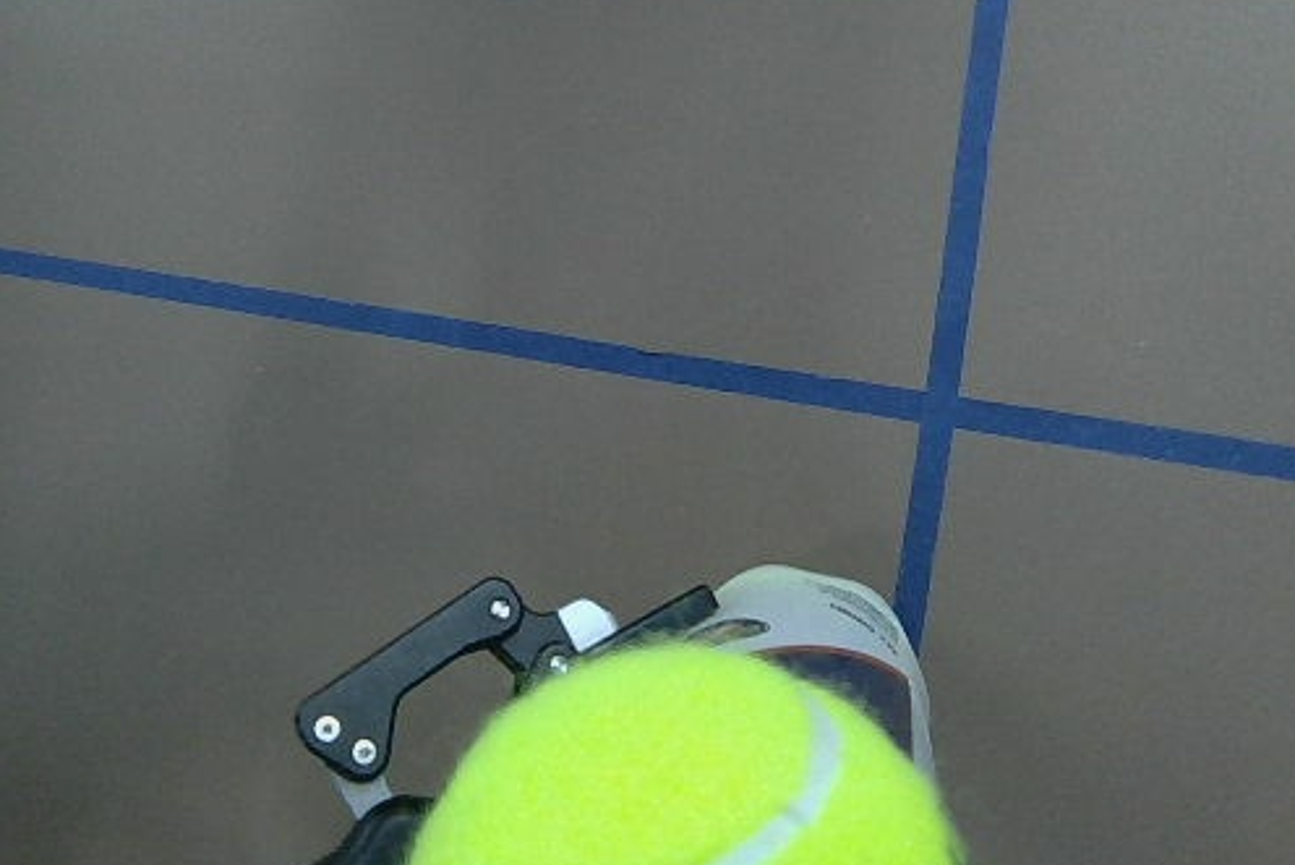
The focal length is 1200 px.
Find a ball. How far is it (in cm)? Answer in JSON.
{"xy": [680, 803], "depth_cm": 11.9}
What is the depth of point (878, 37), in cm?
39.5
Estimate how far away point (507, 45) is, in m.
0.432
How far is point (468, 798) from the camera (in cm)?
13.1
